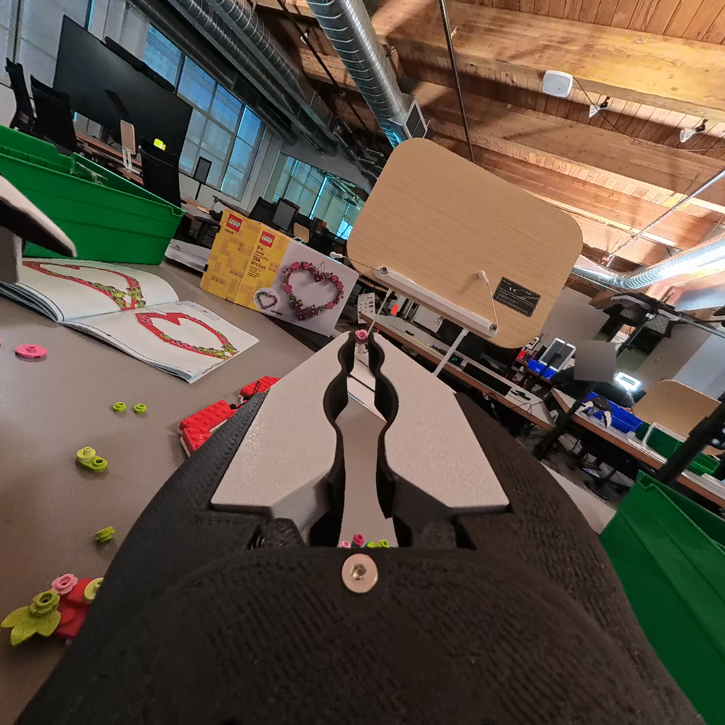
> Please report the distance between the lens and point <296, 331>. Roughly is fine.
around 56 centimeters
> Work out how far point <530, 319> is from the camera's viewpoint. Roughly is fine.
around 49 centimeters
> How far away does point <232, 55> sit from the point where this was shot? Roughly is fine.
around 476 centimeters
